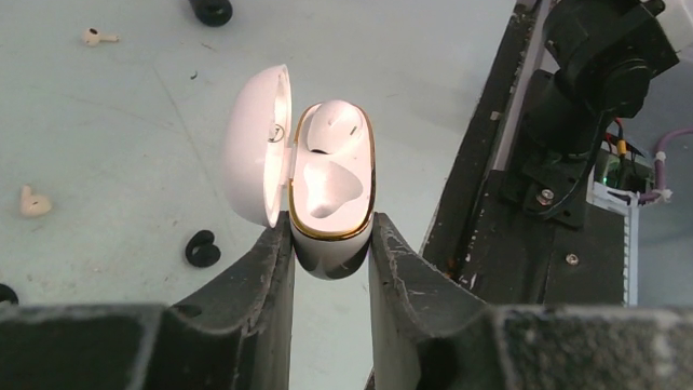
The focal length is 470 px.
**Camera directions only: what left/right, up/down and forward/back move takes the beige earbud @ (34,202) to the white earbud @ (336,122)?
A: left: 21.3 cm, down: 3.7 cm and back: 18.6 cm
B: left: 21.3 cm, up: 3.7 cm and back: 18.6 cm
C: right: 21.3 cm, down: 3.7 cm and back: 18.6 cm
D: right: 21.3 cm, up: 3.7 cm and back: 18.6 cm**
D

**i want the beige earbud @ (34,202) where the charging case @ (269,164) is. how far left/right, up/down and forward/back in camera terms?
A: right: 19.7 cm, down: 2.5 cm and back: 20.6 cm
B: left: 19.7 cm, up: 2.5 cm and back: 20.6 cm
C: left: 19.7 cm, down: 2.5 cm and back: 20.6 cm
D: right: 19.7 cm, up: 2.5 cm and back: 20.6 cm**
D

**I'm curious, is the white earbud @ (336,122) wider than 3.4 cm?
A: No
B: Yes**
A

